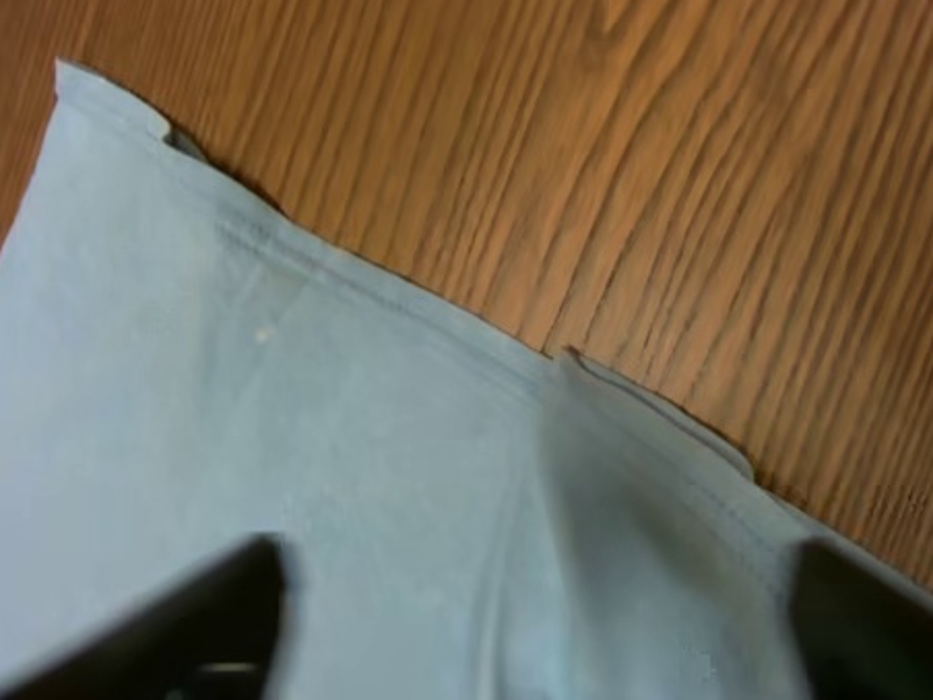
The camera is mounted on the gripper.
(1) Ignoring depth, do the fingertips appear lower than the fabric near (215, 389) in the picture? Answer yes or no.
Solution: Yes.
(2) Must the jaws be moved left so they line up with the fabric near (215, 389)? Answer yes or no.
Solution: Yes
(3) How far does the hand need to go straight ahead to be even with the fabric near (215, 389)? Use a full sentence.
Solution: The fingertips would draw level with the fabric near (215, 389) after a forward move of 5.2 inches.
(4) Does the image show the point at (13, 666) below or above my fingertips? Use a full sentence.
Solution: In the image, the point at (13, 666) is below the fingertips.
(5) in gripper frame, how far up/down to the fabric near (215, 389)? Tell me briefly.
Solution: Move the gripper 1.8 inches down.
